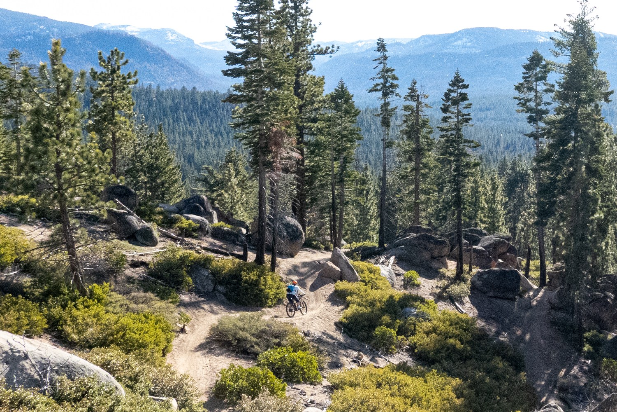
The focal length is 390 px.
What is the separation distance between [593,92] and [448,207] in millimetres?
12754

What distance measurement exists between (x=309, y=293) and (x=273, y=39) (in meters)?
16.4

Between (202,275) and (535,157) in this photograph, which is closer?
(202,275)

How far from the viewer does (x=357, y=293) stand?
81.9ft

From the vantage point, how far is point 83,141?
50.1 ft

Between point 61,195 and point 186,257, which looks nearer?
point 61,195

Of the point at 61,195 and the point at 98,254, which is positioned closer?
the point at 61,195

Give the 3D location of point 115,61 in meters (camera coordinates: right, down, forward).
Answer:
(-15.48, -11.61, 31.55)

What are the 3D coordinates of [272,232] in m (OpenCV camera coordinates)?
(-2.45, 1.83, 26.70)

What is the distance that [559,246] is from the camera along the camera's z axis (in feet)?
91.9

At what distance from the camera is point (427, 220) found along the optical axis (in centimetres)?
5519

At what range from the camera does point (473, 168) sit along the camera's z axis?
38188 millimetres

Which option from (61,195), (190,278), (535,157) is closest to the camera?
(61,195)

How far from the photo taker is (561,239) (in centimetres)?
2783

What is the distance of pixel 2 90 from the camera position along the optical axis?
61.9 feet

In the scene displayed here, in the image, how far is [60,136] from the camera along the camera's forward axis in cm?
1399

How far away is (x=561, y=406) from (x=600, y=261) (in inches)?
612

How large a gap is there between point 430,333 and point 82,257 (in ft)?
58.6

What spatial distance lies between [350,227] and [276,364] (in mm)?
49969

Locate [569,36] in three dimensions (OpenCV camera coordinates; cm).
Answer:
(1965, -1280, 2962)

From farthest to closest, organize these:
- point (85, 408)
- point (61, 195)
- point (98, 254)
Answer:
point (98, 254)
point (61, 195)
point (85, 408)

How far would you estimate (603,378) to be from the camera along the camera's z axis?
72.9ft

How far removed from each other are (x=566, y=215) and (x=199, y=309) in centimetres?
2579
